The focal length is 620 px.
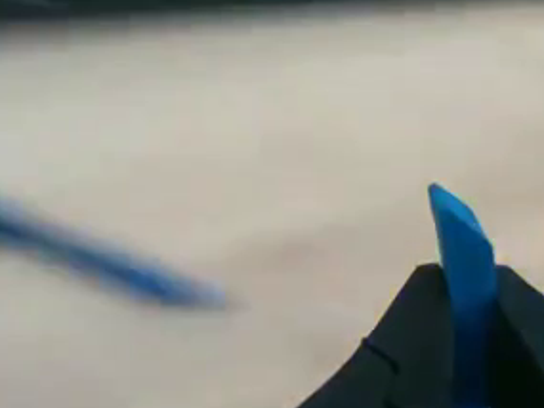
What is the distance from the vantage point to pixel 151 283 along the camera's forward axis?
0.268 m

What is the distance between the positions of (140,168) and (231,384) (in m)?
0.099

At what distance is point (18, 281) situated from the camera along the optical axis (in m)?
0.249

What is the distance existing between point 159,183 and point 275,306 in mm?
74

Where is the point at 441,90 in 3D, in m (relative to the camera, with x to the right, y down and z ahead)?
(0.109, -0.073, 0.385)

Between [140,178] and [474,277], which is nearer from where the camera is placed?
[474,277]

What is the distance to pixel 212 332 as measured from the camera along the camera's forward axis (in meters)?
0.273

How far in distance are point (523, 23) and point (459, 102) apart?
12.2 centimetres

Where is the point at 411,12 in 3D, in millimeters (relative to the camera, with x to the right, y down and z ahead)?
(91, -126, 393)

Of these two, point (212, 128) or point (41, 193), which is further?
point (212, 128)

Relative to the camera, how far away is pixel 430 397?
61 millimetres

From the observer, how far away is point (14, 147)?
0.861 ft

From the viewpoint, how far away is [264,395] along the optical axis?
0.898 feet

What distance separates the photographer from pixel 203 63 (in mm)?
311

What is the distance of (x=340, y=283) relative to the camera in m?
0.308

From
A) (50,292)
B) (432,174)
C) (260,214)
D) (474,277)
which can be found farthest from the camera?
(432,174)

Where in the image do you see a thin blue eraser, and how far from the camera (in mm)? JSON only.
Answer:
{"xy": [460, 290], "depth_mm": 92}

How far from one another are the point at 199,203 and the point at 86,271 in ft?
0.181
